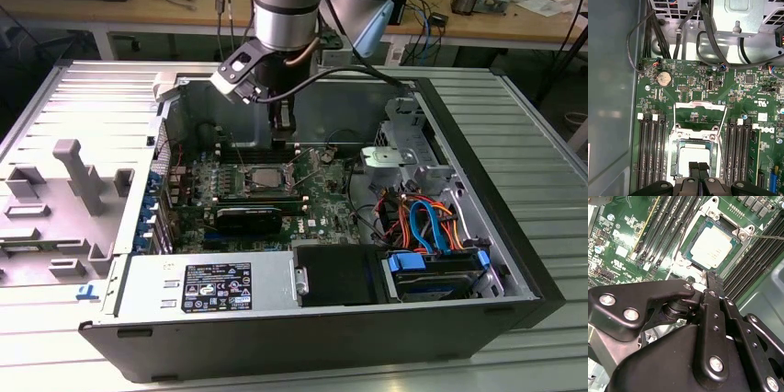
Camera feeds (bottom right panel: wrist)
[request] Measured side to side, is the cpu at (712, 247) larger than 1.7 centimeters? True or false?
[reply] True.
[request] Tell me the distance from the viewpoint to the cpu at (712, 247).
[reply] 0.208 meters.
